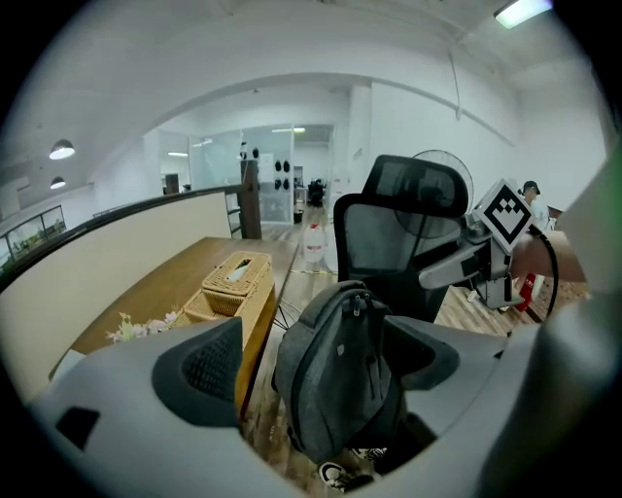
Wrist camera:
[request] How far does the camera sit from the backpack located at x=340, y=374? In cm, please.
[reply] 24.4
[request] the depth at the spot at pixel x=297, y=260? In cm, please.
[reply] 204.6
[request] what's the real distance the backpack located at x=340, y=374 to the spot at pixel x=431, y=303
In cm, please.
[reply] 49.0
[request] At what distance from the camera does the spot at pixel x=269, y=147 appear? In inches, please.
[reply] 112.2
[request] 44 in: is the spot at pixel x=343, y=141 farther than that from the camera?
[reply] yes
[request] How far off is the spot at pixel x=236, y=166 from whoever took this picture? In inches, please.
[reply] 120.4
